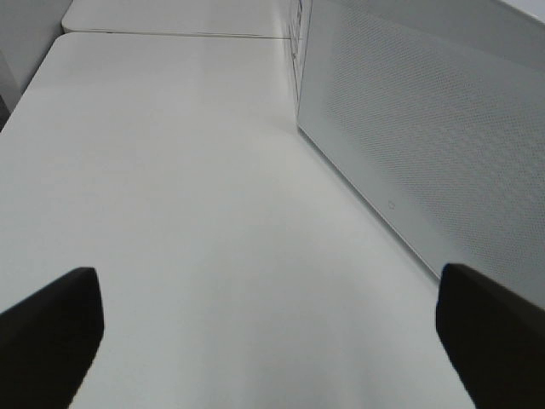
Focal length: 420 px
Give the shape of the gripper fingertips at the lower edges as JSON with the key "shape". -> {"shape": "tapered with rounded tips"}
The point at column 426, row 128 vs the white table at column 171, row 170: is the first one nearer the camera? (yes/no) -> Yes.
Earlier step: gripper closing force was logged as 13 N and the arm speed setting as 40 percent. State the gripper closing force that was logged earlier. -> 13 N
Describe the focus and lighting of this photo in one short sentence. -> The photo is evenly lit and mostly in focus, with faint soft reflections on the white surface.
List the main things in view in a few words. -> White tabletop, gray perforated panel, two dark gripper fingers
I'd like the distance from the camera to the point at column 137, row 95. -> Around 22.6 inches.
